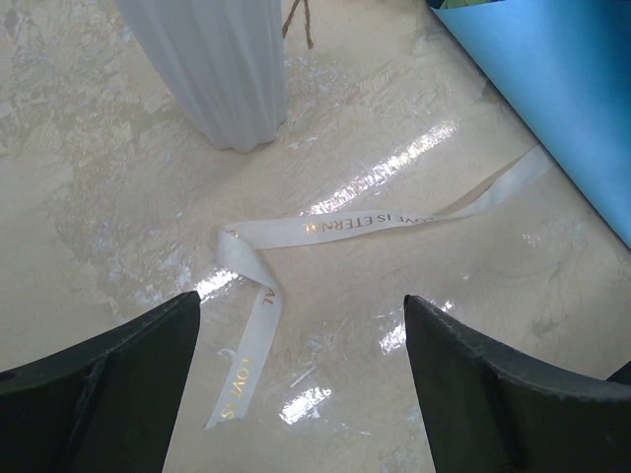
lateral move to align with the blue paper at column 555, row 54 ... Right by 20.0 cm.
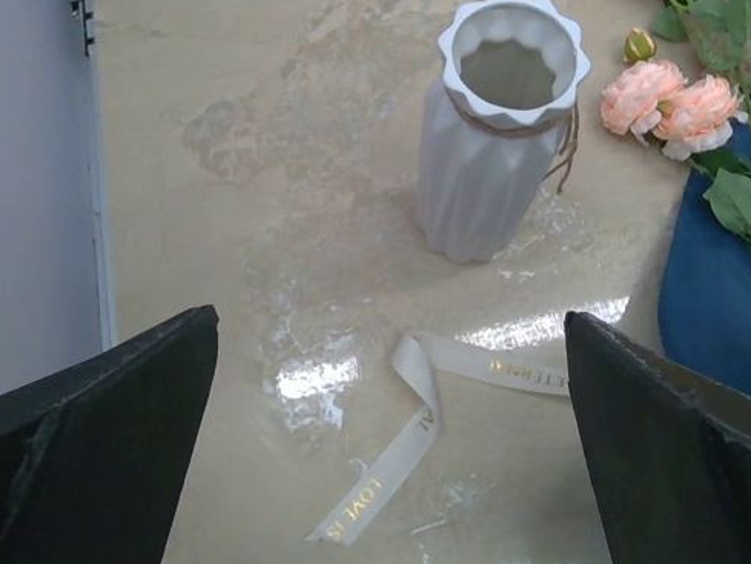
lateral move to align with the beige ribbon at column 420, row 354 ... Right by 0.8 cm.
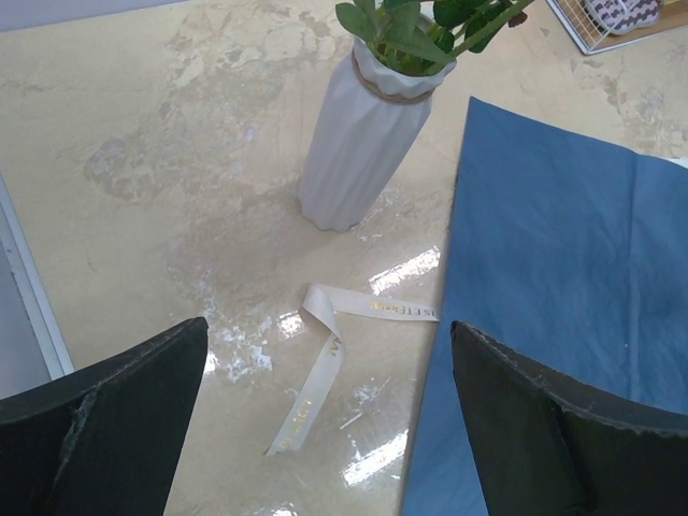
lateral move to align with the vase ... Right by 2.6 cm.
